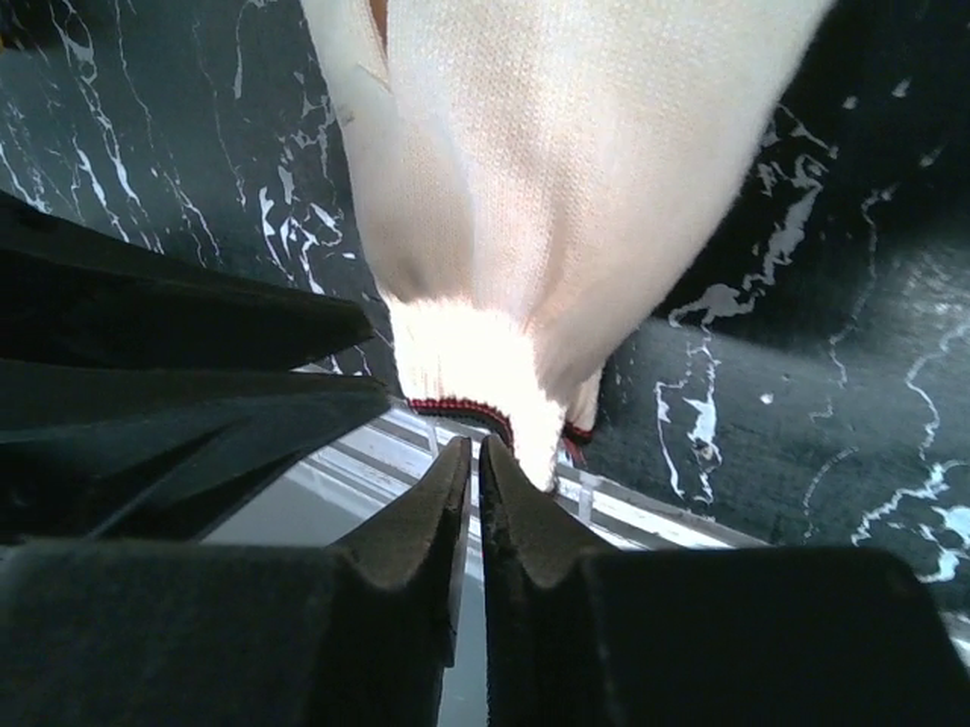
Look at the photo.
Distance, please: fingertips to the cream glove. Answer: about 0.073 m
